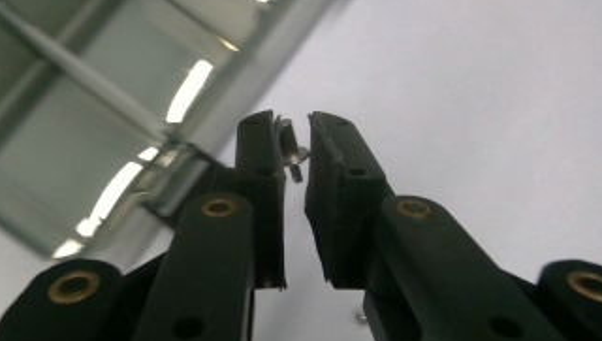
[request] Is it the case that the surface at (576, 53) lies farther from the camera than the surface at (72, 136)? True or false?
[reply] true
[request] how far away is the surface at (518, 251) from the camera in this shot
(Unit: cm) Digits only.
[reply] 18.3
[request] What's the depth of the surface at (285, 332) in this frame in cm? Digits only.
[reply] 15.7
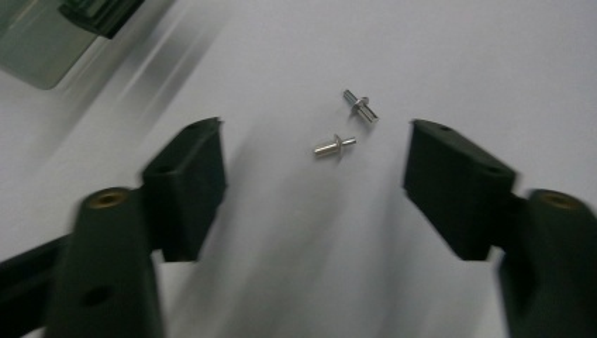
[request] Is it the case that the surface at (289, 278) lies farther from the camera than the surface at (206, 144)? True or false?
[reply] true
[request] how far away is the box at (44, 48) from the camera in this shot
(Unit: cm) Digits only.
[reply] 10.1
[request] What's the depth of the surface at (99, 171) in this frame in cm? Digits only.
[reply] 11.5
